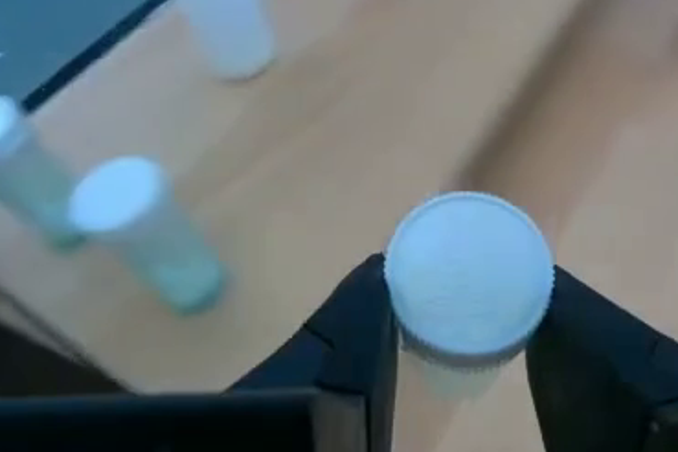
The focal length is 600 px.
> To put the white cap at (469, 258) at the image centre by sliding the object itself, should it move left or right?
Left
> Would the white cap at (469, 258) need a longer hook than the small pale bottle at (125, 212) to pull it in to the camera?
No
> Gust hitting the white cap at (469, 258) on its outward-facing side: would it move left or right in the photo?
Left
> Comparing closeness to the camera, which of these claims is accurate: the small pale bottle at (125, 212) is nearer or the white cap at (469, 258) is nearer?
The white cap is nearer
> Should a centred tool travel away from or towards the right side of the frame to grab the small pale bottle at (125, 212)?
Away from
